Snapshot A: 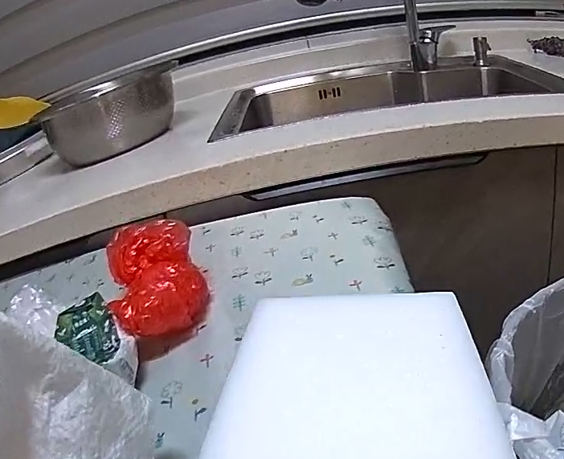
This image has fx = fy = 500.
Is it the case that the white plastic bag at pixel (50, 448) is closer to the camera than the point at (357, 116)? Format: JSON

{"result": true}

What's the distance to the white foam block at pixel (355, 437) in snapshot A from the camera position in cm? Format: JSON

{"result_cm": 9.6}

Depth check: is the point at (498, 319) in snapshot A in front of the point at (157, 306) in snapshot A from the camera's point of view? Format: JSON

{"result": false}

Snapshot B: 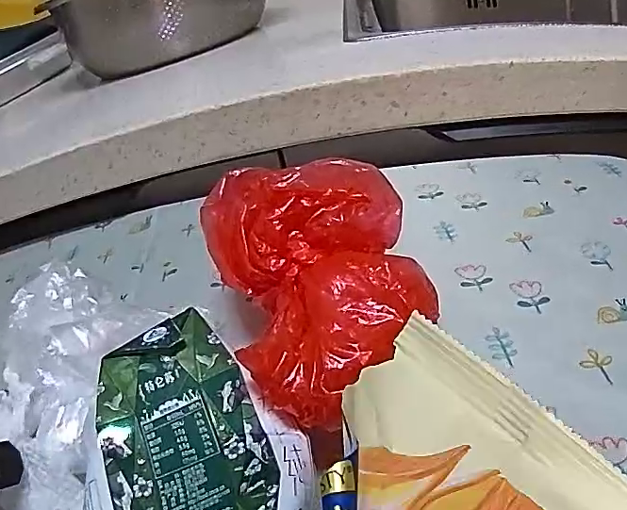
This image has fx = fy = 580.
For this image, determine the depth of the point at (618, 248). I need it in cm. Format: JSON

{"result_cm": 27.3}

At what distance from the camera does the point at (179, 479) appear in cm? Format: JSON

{"result_cm": 17.8}

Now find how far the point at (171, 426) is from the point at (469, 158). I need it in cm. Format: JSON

{"result_cm": 28.4}

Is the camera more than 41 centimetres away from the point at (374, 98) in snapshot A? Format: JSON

{"result": true}

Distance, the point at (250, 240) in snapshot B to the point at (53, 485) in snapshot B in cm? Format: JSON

{"result_cm": 12.7}

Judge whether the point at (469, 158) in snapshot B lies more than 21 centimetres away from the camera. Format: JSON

{"result": true}

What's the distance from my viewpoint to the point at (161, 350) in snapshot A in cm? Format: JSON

{"result_cm": 38.5}

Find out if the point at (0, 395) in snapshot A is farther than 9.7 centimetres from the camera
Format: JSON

{"result": true}

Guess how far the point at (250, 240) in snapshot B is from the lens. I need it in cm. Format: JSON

{"result_cm": 23.8}

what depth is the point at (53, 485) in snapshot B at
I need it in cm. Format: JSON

{"result_cm": 20.3}

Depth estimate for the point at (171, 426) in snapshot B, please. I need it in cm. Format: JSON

{"result_cm": 19.4}

